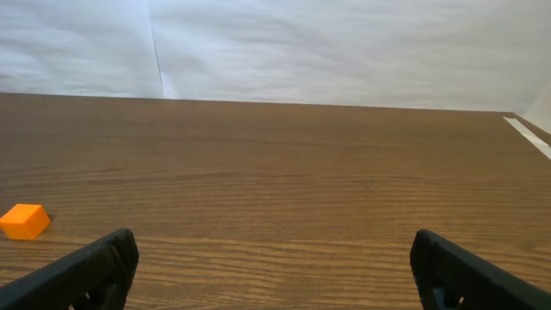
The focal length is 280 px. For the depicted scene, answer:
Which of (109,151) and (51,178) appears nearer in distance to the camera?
(51,178)

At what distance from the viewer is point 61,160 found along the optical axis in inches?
16.20

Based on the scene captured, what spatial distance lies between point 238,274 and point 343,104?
461 mm

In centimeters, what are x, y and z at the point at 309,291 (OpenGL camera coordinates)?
(3.1, -12.4, -26.1)

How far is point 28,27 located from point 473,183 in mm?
826

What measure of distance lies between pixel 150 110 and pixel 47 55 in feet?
0.78

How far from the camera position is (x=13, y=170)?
1.272 feet

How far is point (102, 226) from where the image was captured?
31.3cm

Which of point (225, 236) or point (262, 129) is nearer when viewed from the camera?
point (225, 236)

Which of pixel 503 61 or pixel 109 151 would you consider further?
pixel 503 61

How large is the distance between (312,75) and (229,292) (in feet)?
1.50

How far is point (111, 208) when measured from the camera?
13.24 inches

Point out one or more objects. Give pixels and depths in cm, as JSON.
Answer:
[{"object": "orange cube", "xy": [23, 220], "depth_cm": 28.2}, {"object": "pale wall", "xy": [344, 52], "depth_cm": 55.8}]

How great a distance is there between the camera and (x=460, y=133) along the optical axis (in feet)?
1.78

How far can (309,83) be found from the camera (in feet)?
1.96

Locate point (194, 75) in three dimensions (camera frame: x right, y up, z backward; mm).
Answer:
(-171, 174, -588)

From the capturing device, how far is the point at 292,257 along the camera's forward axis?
0.956 ft

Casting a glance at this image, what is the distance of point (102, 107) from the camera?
0.57 metres
